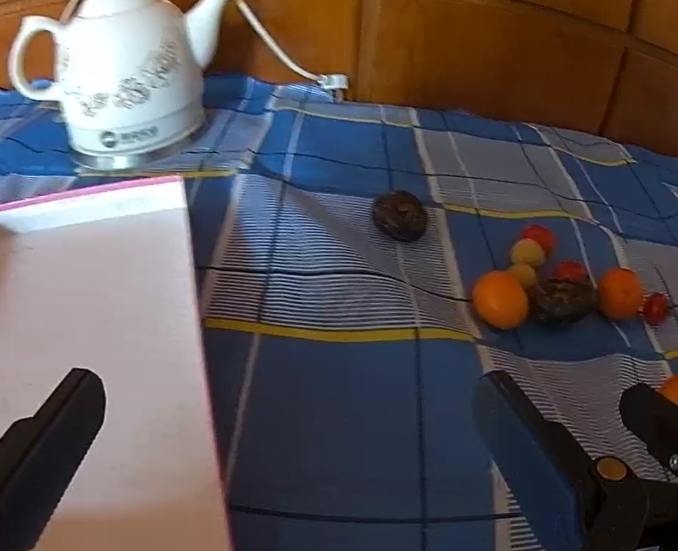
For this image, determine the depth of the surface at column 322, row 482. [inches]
7.6

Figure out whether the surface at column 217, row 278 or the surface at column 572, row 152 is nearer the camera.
surface at column 217, row 278

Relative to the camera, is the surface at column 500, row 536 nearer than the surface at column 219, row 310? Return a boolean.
true

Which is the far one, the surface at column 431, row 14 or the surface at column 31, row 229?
surface at column 431, row 14

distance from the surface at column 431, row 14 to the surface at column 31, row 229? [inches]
19.5

